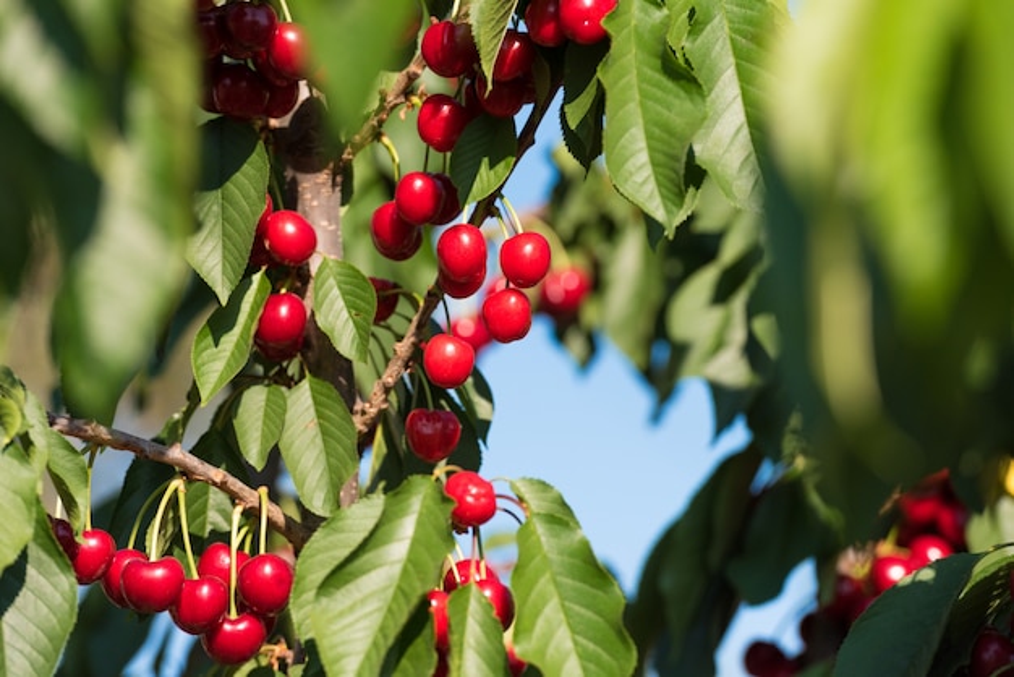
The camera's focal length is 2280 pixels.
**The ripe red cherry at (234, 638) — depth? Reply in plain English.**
It's roughly 0.834 m from the lens.

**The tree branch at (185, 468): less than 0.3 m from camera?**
No

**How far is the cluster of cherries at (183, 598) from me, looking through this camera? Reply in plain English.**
I'd estimate 0.822 m.

